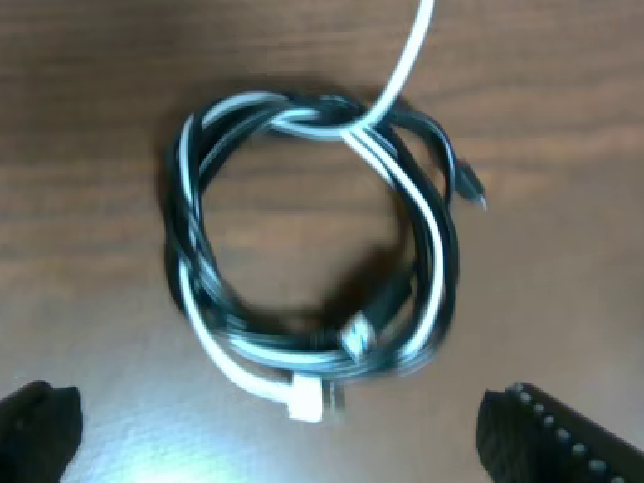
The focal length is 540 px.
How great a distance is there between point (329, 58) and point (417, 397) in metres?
0.160

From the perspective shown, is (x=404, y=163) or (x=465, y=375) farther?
(x=465, y=375)

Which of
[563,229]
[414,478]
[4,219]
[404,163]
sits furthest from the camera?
[563,229]

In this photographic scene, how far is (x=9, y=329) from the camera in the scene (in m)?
0.193

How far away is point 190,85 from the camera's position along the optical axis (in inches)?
8.66

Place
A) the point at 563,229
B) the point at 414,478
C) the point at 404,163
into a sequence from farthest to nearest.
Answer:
the point at 563,229, the point at 414,478, the point at 404,163

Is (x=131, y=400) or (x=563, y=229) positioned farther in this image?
(x=563, y=229)

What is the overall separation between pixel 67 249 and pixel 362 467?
0.512 feet

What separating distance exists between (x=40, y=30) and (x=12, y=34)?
0.034 ft

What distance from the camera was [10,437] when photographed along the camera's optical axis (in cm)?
7.6

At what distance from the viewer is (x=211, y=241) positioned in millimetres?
222

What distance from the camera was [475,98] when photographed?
0.887 feet

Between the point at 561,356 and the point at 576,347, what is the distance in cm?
1.0

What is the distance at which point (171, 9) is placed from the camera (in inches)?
8.59

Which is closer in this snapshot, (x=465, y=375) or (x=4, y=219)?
(x=4, y=219)

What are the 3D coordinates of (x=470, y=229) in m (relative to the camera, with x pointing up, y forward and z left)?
(0.006, 0.267, -0.071)

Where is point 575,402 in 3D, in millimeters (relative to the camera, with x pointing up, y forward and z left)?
(-82, 286, -128)

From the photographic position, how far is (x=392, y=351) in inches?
8.84

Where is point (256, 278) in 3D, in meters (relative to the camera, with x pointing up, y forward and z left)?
(-0.015, 0.228, 0.028)

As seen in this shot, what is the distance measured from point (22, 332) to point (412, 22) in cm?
21.8

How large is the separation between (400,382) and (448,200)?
87 millimetres

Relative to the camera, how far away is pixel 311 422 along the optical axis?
23.5 cm

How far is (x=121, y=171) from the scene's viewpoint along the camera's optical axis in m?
0.209
